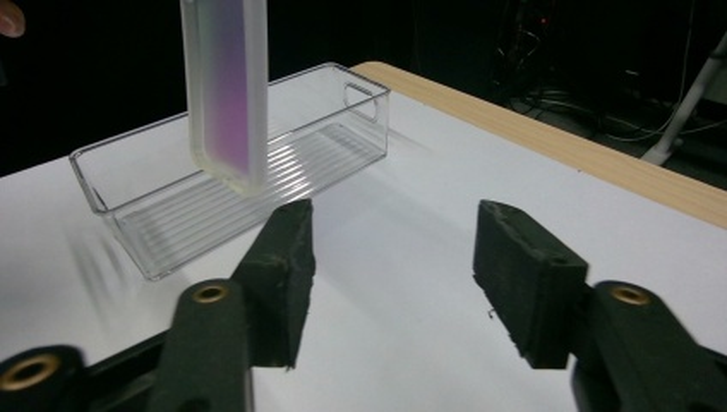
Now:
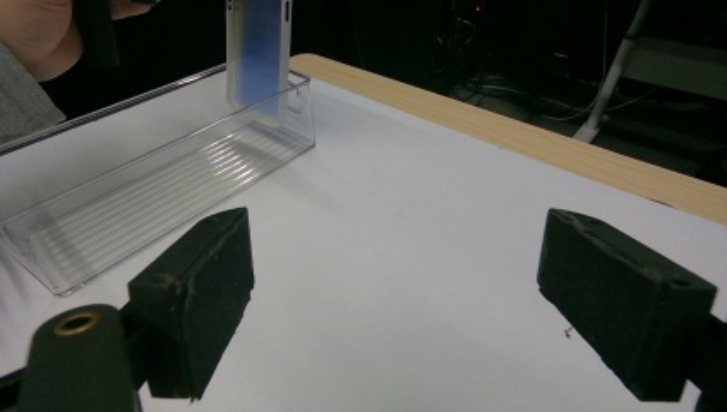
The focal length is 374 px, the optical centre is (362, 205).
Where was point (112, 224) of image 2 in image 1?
[195, 216]
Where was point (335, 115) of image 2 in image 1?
[405, 126]
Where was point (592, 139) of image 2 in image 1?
[662, 163]
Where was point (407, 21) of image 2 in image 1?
[469, 31]
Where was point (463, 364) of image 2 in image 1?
[542, 395]
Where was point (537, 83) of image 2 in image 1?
[603, 100]
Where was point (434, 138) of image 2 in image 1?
[508, 155]
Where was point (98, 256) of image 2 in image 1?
[183, 246]
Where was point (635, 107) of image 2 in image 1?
[715, 131]
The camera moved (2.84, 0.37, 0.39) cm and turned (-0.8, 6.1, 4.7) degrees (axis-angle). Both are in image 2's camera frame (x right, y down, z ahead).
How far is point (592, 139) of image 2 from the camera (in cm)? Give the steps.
In image 1: (662, 163)
Lens distortion: small
Without the rotation = (662, 163) rotated by (0.8, -6.1, -4.7) degrees = (598, 140)
Parallax in x = 598 - 592 = 6 px, too small to triangulate
Estimated depth ~ 152.3 cm
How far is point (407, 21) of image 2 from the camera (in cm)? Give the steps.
In image 1: (469, 31)
Lens distortion: small
Without the rotation = (469, 31) rotated by (0.8, -6.1, -4.7) degrees = (413, 22)
Parallax in x = 413 - 407 = 6 px, too small to triangulate
Estimated depth ~ 151.0 cm
